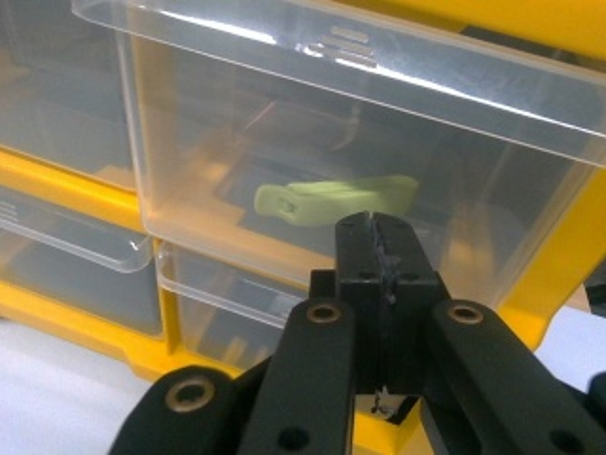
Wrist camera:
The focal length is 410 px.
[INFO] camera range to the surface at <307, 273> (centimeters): 12.5
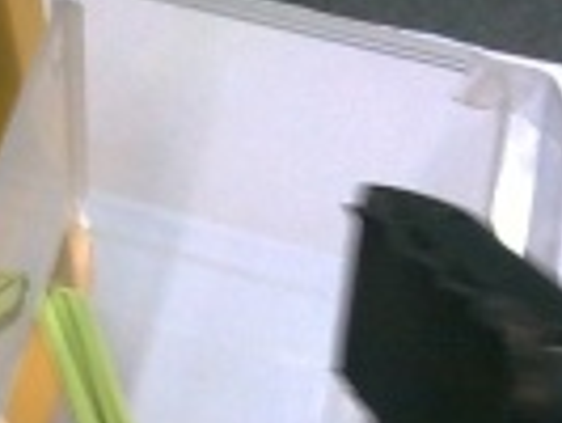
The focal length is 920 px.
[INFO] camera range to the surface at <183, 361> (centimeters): 32.1
